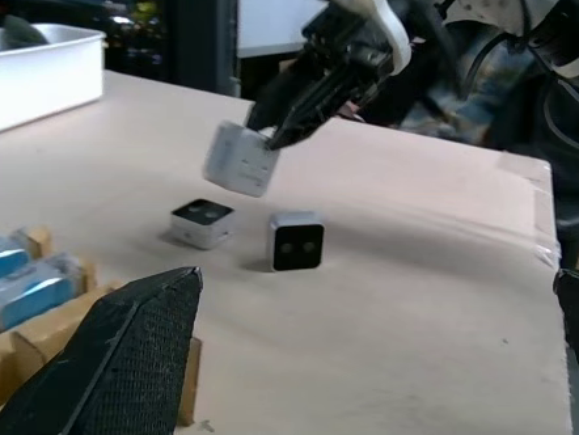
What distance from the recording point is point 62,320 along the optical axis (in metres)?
0.26

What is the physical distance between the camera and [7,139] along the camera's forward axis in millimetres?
600

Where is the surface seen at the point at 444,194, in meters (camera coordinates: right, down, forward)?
(0.166, -0.024, 0.540)

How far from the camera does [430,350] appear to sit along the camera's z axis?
31.2cm

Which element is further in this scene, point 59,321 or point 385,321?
point 385,321

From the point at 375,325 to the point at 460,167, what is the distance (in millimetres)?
357

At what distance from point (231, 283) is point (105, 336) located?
0.976 ft

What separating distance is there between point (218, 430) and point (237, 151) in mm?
178

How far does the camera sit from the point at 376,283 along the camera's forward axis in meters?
0.38

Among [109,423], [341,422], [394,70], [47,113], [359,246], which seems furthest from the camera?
[47,113]

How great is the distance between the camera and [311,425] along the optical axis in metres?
0.26

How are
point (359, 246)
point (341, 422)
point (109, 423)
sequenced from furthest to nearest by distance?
point (359, 246), point (341, 422), point (109, 423)

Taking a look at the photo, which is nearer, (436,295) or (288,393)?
(288,393)

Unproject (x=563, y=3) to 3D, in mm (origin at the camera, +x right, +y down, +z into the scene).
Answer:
(178, -140, 325)

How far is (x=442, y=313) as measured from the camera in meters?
0.35

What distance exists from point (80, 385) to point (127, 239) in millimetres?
365

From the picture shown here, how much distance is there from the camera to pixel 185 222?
16.10 inches

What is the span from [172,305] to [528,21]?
0.34 meters

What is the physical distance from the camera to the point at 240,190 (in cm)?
36.1

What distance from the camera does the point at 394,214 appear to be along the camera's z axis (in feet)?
1.60

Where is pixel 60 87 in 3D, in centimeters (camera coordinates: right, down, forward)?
(-28.6, -16.4, 67.7)

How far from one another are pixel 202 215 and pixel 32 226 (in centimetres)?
13.6
